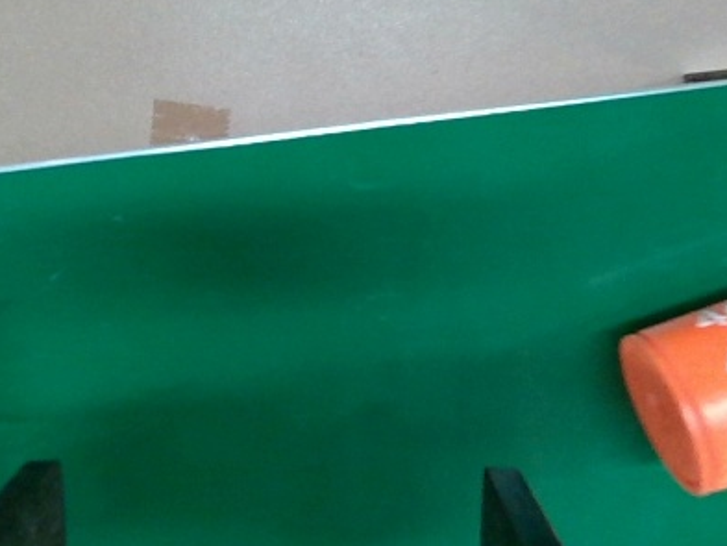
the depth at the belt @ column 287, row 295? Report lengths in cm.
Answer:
21.0
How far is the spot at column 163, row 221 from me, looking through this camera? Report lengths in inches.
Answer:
8.0
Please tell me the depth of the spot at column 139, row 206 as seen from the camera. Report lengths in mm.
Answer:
202
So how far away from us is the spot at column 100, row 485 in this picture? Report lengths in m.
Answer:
0.220
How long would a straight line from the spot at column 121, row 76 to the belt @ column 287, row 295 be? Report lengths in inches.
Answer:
4.6
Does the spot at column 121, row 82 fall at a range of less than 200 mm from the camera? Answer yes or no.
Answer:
No
